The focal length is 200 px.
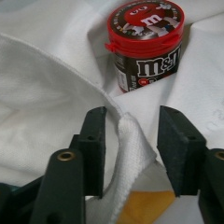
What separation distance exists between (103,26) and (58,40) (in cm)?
4.4

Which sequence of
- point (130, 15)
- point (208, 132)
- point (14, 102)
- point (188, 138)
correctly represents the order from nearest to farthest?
point (188, 138), point (14, 102), point (208, 132), point (130, 15)

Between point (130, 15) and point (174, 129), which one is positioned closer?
point (174, 129)

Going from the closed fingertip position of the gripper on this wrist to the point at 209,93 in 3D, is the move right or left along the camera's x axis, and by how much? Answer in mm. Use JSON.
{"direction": "right", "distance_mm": 66}

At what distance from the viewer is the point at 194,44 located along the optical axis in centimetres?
18.2

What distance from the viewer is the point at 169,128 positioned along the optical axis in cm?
9.0

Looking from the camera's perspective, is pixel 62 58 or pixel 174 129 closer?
pixel 174 129

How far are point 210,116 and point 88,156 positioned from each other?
0.114 metres

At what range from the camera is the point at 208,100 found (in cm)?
15.5

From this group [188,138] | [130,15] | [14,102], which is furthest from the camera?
[130,15]

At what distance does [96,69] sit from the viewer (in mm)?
192

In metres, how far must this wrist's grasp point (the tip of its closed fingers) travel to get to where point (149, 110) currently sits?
0.060

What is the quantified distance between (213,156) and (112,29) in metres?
0.132

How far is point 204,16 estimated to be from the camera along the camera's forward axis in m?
0.214

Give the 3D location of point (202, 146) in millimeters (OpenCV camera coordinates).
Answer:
(32, 12, 72)

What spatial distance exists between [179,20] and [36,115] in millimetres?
128

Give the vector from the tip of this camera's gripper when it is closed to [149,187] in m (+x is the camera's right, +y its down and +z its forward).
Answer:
(0.013, 0.036, 0.004)

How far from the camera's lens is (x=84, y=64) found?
0.186 meters

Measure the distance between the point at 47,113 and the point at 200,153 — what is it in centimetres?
8.5

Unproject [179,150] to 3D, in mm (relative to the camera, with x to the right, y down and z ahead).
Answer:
(26, 15, 78)

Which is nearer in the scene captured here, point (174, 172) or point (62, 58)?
point (174, 172)

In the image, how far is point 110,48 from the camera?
17.0 cm

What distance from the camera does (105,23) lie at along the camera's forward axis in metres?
0.190

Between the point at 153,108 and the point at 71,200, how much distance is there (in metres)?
0.129

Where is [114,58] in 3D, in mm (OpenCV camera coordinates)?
(2, -48, 181)

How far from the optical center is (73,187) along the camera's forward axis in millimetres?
55

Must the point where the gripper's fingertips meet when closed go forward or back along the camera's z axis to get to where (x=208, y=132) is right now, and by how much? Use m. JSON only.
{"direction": "forward", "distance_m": 0.035}
